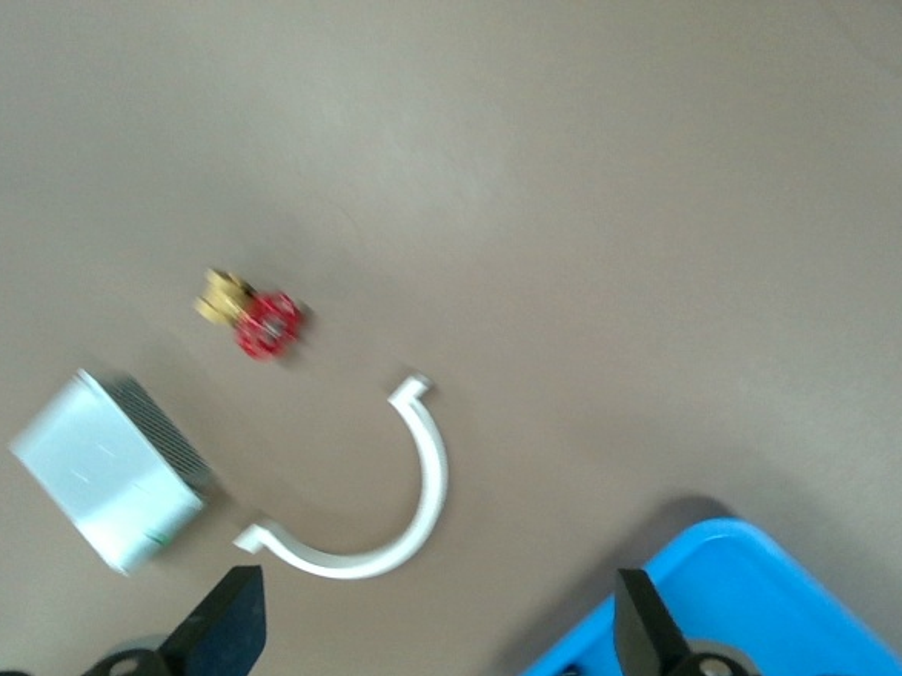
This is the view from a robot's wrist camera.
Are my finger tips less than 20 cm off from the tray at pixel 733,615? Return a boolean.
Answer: false
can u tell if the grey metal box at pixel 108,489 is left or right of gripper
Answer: left
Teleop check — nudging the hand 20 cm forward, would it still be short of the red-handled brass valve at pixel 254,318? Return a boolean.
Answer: true
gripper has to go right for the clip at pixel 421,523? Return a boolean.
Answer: false
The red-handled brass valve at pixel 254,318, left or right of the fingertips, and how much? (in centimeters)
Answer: 14.6 cm left
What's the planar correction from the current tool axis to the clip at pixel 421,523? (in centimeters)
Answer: 3.1 cm left, then 7.1 cm down
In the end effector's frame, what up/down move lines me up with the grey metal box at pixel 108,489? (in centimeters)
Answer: 5.2 cm down
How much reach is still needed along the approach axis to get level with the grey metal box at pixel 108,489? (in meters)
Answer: 0.289 m
